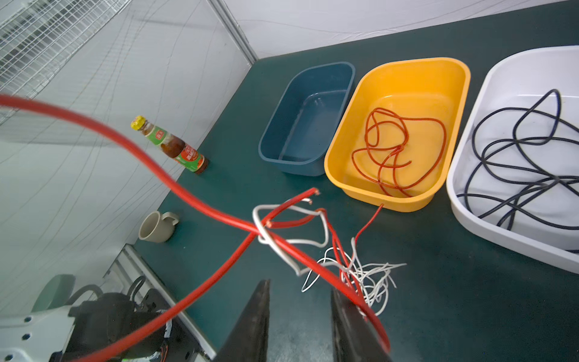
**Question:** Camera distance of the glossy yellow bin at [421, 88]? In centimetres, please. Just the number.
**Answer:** 38.0

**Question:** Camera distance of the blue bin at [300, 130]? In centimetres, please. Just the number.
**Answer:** 49.4

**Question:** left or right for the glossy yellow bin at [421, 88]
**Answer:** right

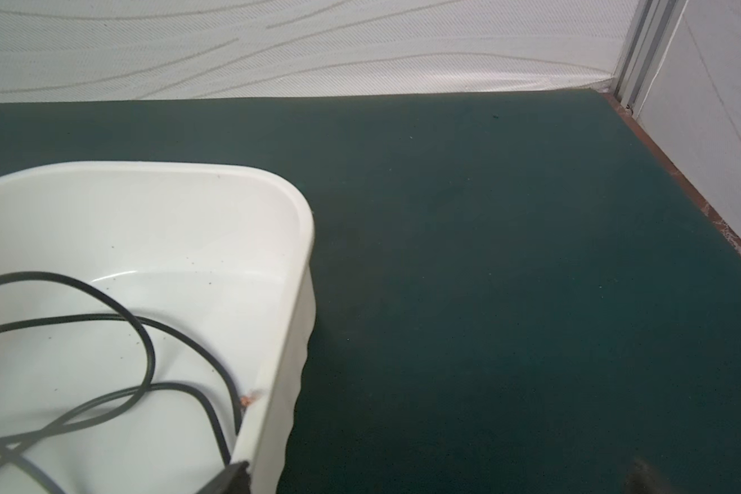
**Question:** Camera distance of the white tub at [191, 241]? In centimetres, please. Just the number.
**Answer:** 22.5

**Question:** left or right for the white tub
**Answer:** left

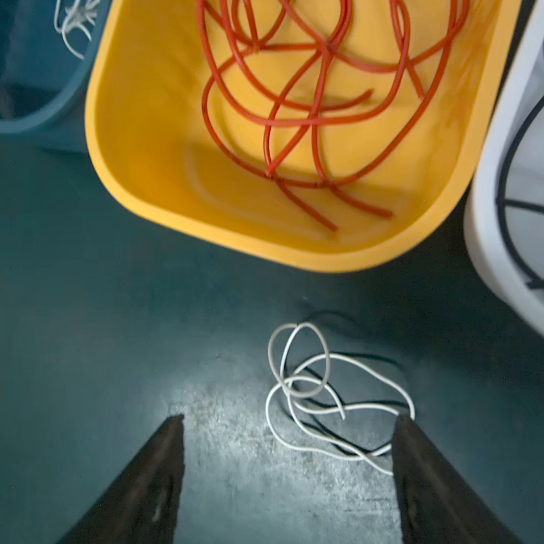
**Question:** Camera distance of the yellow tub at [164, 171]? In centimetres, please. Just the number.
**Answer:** 17.9

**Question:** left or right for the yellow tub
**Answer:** left

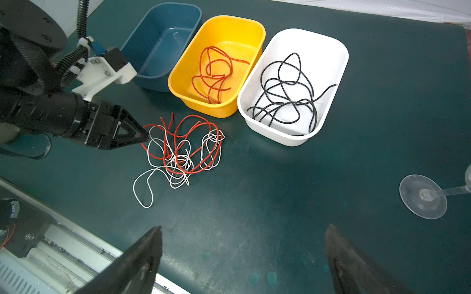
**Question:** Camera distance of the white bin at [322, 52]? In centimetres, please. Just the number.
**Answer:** 38.8

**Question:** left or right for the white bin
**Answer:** right

